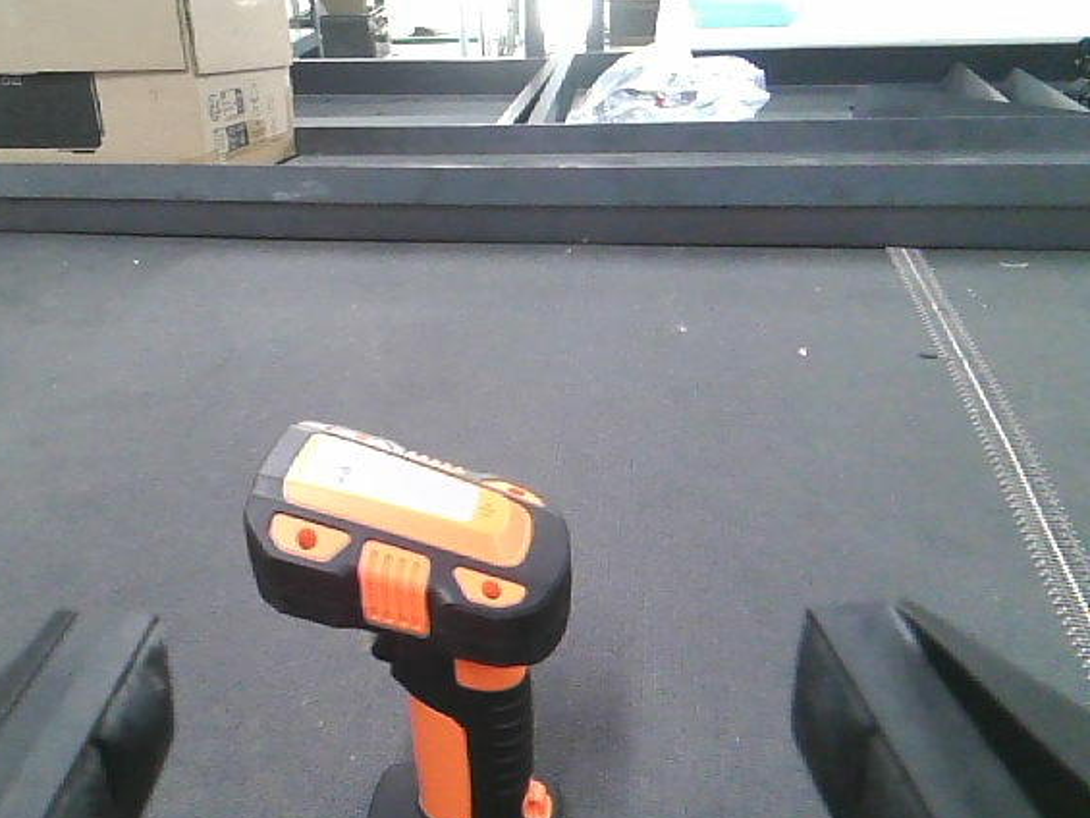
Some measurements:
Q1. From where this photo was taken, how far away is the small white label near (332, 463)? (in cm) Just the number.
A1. 30.2

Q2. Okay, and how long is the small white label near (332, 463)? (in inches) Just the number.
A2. 2.3

